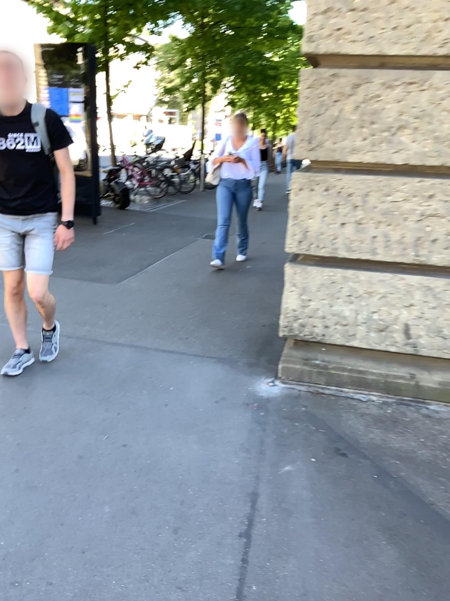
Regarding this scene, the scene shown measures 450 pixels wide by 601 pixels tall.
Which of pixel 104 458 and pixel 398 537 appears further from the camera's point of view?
pixel 104 458

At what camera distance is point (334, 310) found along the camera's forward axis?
2996 millimetres

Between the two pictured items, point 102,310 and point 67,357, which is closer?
point 67,357

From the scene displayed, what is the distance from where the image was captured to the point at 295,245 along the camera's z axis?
2.95 m

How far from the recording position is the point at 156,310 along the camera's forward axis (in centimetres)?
433

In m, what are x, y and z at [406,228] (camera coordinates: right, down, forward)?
(0.95, -0.38, 2.78)

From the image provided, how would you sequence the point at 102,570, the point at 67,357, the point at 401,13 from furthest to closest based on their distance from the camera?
the point at 67,357, the point at 401,13, the point at 102,570

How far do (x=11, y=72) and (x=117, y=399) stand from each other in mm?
1743

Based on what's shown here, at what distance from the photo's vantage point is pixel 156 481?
223 centimetres

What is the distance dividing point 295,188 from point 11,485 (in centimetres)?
197

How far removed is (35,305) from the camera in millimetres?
3098

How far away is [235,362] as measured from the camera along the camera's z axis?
3.44 m

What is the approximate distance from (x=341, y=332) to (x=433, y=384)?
59 centimetres

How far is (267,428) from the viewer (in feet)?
8.83

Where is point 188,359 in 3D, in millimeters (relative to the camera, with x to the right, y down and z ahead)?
(-235, 384, 3440)

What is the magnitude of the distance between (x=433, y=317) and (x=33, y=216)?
7.39 ft

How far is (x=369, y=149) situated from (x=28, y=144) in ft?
5.79

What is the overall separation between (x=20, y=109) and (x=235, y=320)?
2187mm

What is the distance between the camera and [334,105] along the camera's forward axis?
270 cm

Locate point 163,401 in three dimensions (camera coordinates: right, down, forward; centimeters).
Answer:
(-33, 55, 289)

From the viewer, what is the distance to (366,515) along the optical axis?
2089mm

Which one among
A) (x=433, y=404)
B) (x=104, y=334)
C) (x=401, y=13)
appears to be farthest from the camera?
(x=104, y=334)

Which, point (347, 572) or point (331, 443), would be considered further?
point (331, 443)
